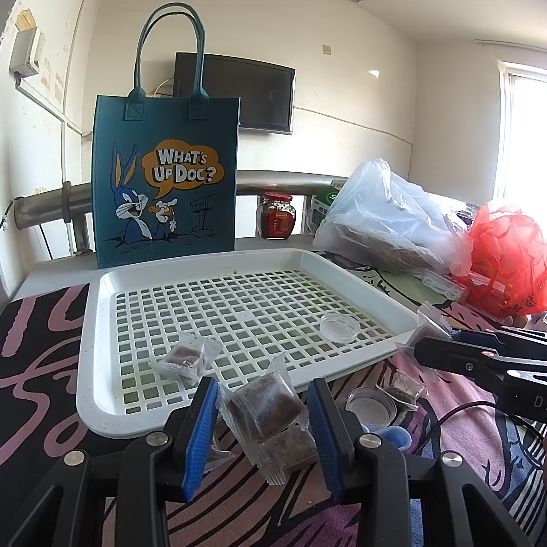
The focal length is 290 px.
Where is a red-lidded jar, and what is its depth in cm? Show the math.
Position in the image: (276, 212)
Edges: (257, 215), (296, 215)
Apparent size = 296 − 257 = 39 px
Actual size ≈ 8.4 cm
Distance = focal length × actual size ÷ apparent size = 290 × 8.4 ÷ 39 = 62.5 cm
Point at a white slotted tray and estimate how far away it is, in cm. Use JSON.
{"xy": [263, 302], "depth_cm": 32.5}
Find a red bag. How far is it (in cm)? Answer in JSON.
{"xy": [505, 282], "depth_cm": 35.0}
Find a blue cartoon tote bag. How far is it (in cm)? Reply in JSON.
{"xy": [165, 156], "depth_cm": 40.8}
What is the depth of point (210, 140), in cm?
42.1
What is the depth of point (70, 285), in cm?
36.2
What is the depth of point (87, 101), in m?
0.966
